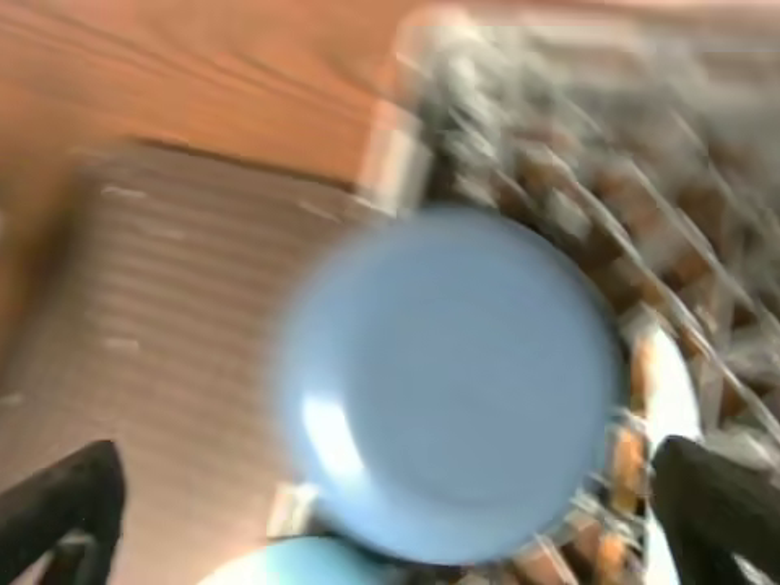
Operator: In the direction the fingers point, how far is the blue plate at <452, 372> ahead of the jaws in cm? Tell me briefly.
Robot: Looks like 14.8 cm.
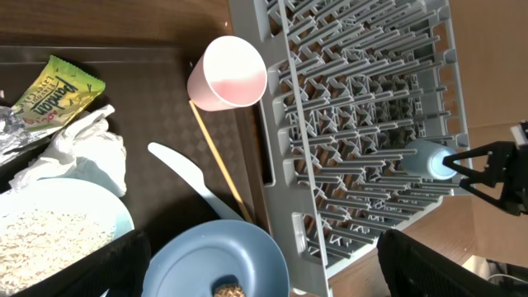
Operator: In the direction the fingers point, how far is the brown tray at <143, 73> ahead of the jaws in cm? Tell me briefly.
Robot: Looks like 24.2 cm.
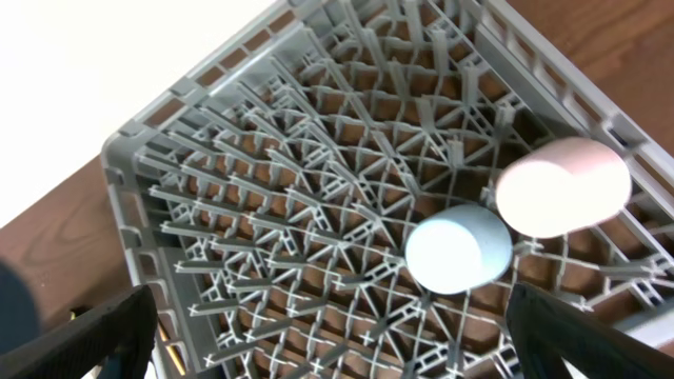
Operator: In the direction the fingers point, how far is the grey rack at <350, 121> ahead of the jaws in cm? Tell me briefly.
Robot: Looks like 35.8 cm.
